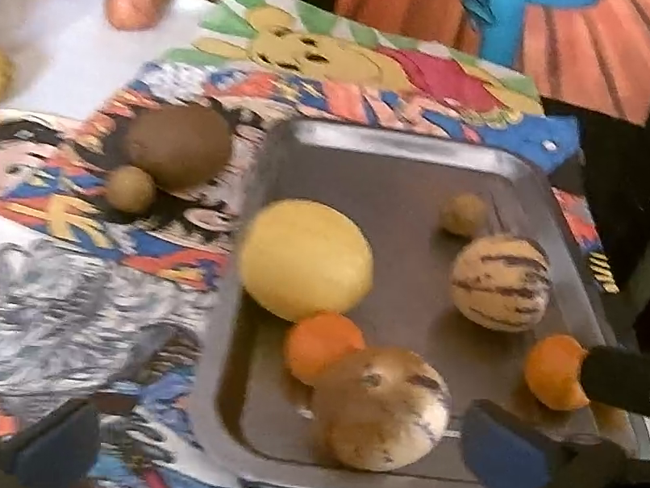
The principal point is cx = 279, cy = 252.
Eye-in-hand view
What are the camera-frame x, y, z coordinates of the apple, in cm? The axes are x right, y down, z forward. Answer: (-14.6, -26.4, 55.5)
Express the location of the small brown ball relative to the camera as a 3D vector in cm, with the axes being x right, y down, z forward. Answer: (-8.0, -3.9, 31.7)
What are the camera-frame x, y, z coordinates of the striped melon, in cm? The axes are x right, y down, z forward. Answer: (10.4, 0.9, 26.8)
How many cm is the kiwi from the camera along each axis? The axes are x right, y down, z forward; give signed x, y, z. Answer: (-5.6, -6.6, 33.6)
